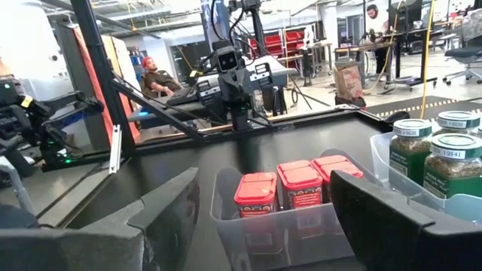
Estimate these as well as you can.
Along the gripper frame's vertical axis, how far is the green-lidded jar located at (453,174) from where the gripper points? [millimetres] 86 millimetres down
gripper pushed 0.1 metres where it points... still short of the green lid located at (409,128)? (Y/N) Y
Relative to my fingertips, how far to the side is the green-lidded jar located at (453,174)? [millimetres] 237 millimetres right
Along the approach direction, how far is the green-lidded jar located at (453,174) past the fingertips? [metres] 0.158 metres
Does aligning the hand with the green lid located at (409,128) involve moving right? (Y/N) Y
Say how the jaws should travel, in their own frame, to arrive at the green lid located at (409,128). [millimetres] 219 millimetres right, 51 millimetres down, 226 millimetres forward
